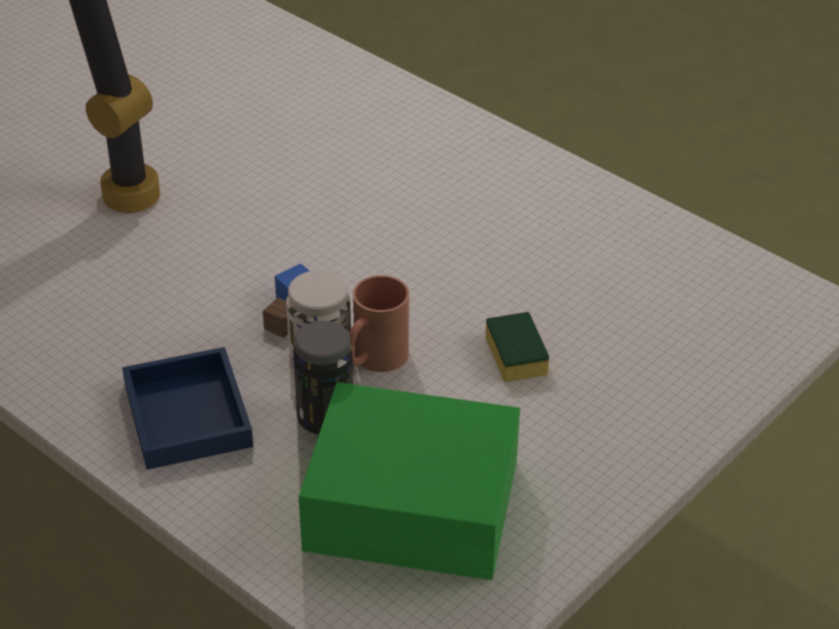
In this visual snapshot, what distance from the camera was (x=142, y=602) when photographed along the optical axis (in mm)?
2541

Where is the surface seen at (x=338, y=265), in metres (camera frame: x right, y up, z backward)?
(-0.107, 0.065, -2.182)

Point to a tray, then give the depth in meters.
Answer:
[187, 408], 1.974 meters

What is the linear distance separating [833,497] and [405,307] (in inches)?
41.70

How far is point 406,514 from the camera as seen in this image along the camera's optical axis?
5.702ft

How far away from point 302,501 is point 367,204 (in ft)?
2.074

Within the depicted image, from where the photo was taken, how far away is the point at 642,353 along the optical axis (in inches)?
80.97

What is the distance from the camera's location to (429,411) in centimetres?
185.0

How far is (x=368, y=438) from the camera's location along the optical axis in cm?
181.8

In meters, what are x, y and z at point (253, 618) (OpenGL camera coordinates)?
(-0.254, -0.463, -2.520)

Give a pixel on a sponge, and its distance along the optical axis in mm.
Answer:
[516,347], 2016 mm

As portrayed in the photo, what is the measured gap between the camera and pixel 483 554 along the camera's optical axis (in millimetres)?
1756

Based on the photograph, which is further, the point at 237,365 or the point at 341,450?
the point at 237,365

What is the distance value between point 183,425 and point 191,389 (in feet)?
0.205

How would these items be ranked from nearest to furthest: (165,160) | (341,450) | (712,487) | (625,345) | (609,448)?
1. (341,450)
2. (609,448)
3. (625,345)
4. (165,160)
5. (712,487)

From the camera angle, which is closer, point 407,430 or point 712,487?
point 407,430

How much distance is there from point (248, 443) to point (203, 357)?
0.469 feet

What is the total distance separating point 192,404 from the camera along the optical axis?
1.979 metres

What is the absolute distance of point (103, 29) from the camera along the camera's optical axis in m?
2.105
